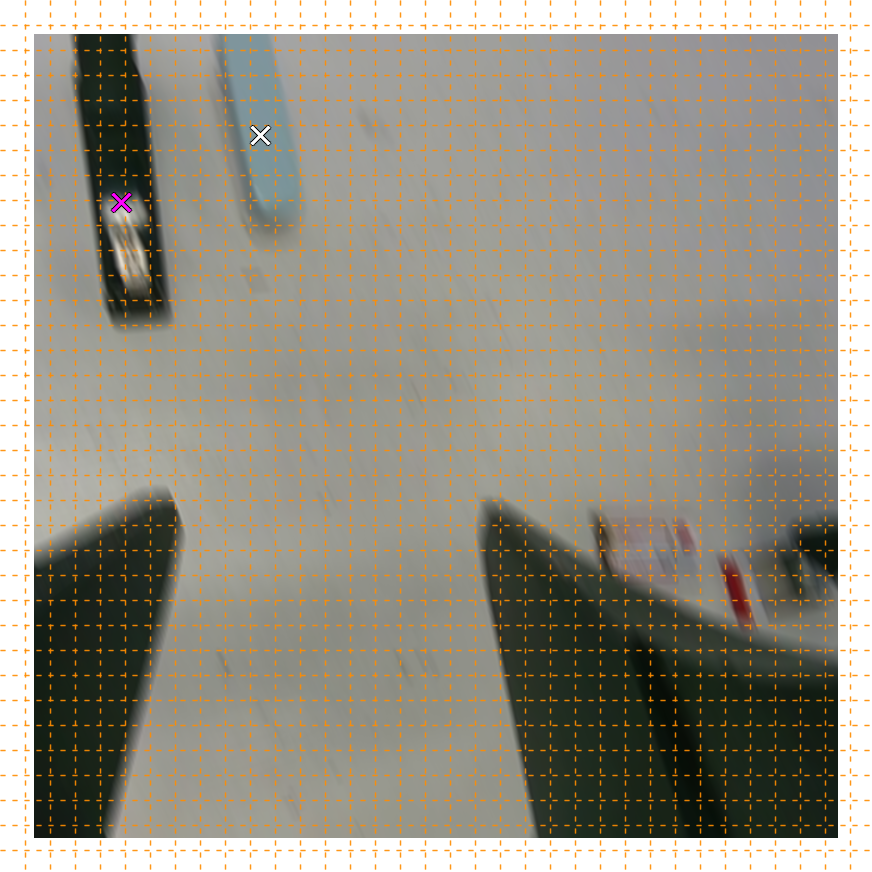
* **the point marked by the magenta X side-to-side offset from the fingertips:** Left 0.110 meters.
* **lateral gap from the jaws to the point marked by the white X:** Left 0.045 meters.
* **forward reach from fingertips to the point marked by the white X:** 0.258 meters.
